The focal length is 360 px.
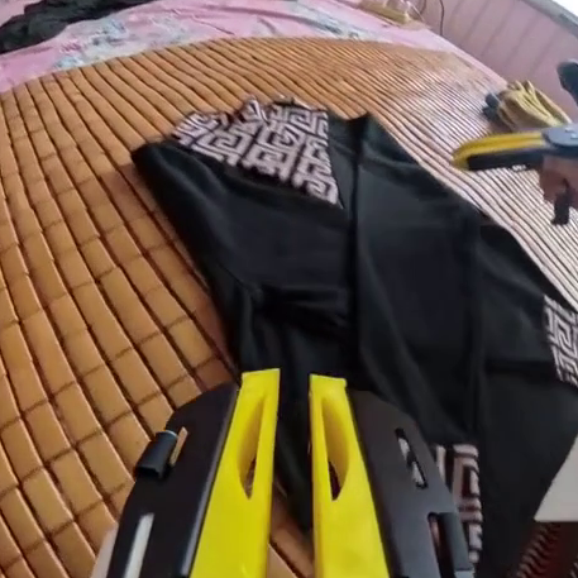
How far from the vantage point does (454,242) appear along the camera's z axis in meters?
0.43

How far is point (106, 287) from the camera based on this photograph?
0.966ft

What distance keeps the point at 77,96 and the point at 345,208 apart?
460mm

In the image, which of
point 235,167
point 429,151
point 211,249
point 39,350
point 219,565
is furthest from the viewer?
point 429,151

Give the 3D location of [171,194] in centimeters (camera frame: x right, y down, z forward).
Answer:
(-11.7, -9.9, 35.0)

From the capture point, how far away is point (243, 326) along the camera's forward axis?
27.7cm

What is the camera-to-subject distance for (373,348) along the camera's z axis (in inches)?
12.19

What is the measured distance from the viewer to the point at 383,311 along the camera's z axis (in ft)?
1.10

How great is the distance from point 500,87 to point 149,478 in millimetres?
1503

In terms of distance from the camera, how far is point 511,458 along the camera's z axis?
273 mm

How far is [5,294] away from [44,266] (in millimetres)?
45

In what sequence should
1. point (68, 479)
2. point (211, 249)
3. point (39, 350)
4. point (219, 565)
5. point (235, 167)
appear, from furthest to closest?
point (235, 167) → point (211, 249) → point (39, 350) → point (68, 479) → point (219, 565)

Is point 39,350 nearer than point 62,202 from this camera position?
Yes

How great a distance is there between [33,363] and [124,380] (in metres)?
0.08

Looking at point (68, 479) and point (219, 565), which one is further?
point (68, 479)

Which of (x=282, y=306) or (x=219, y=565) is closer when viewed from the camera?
(x=219, y=565)

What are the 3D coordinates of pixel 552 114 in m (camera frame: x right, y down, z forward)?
(0.749, -0.562, 0.832)

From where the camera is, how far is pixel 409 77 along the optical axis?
805mm

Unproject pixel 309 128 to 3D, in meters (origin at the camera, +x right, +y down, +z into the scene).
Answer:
(0.028, -0.238, 0.507)

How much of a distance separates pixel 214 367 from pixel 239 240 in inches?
5.05

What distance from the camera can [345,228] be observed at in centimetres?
39.0

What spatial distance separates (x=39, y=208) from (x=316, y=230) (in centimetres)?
30.1

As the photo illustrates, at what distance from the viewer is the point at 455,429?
0.915ft
